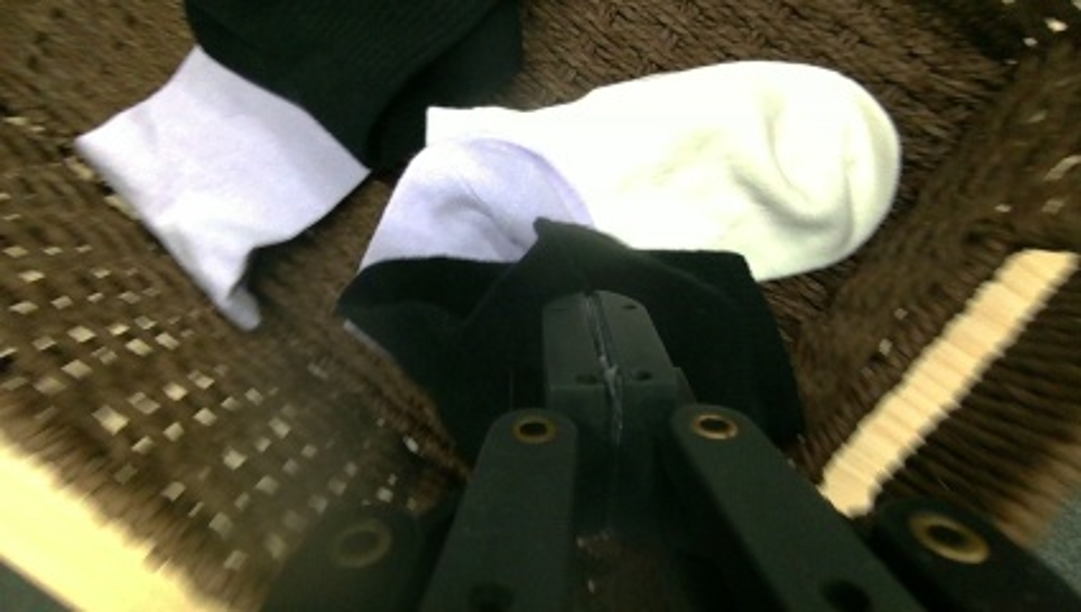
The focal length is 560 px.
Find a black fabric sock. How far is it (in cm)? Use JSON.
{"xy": [370, 59], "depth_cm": 18.5}
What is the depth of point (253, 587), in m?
0.121
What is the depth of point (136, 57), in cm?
21.7
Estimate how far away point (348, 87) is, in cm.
18.7
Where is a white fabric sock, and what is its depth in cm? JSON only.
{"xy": [730, 156], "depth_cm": 19.5}
